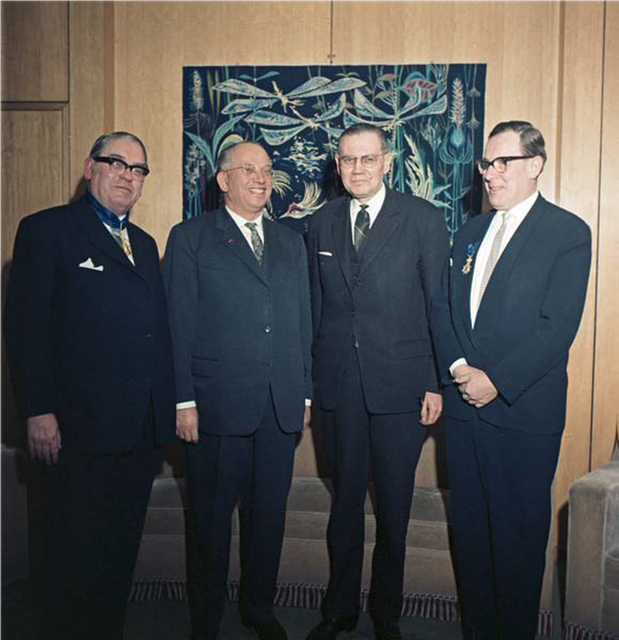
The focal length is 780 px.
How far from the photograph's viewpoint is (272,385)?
2.92 meters

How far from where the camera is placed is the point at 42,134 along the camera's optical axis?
412cm

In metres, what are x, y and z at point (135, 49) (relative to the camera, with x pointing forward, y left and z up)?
(4.20, 0.94, 1.46)

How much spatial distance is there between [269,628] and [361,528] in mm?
524

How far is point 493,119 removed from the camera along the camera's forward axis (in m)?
3.99

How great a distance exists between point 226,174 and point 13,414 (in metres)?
1.89

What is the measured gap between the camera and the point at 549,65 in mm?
3908

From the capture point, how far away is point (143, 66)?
419 cm

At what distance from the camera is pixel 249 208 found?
116 inches

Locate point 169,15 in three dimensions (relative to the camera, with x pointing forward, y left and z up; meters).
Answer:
(4.16, 0.75, 1.63)

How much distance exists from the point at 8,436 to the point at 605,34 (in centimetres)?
361

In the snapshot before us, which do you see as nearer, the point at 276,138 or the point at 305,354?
the point at 305,354

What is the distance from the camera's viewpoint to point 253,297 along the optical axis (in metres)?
2.91

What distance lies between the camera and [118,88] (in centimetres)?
421

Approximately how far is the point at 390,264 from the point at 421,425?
2.08ft

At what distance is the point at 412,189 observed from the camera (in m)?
4.07

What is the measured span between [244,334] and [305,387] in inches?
14.2

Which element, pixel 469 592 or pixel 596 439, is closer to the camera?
pixel 469 592

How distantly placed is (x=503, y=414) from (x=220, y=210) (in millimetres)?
1306

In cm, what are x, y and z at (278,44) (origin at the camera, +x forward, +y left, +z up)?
(413, 16, 146)

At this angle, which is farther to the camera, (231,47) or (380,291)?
(231,47)
